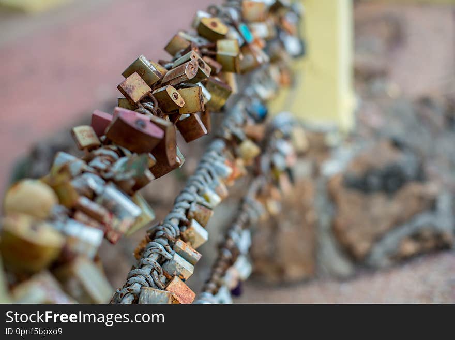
The segment joining the pink padlock at (x=134, y=131) and the padlock at (x=40, y=291) has a length of 6.2 inches.
The pink padlock at (x=134, y=131) measures 1.8 inches across.
